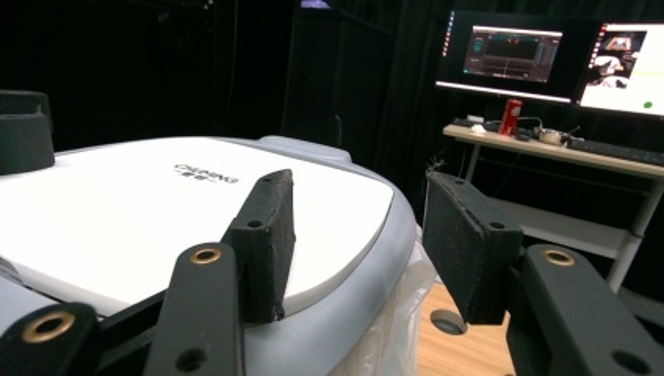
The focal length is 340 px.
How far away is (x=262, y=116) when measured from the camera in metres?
1.480

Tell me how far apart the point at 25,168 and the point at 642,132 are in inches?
79.81

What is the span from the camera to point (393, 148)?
215.4 cm

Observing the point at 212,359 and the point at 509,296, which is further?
the point at 509,296

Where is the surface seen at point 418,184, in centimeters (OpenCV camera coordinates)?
(54.1, -2.4, 210.6)

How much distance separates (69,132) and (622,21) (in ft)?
6.725

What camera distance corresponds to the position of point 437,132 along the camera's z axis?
198.5 centimetres

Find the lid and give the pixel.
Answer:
(143,206)

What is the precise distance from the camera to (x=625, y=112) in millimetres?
1410

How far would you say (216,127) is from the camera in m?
1.480

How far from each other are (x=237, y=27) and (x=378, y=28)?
72.7cm

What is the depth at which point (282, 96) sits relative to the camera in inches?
56.04

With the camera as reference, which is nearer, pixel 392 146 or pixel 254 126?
pixel 254 126

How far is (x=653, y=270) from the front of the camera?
1670 millimetres

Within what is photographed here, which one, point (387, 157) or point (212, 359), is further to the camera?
point (387, 157)

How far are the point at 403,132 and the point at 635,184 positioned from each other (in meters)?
1.133

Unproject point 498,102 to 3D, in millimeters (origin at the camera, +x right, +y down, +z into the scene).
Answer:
(844, -430, 1709)

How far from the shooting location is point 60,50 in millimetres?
938
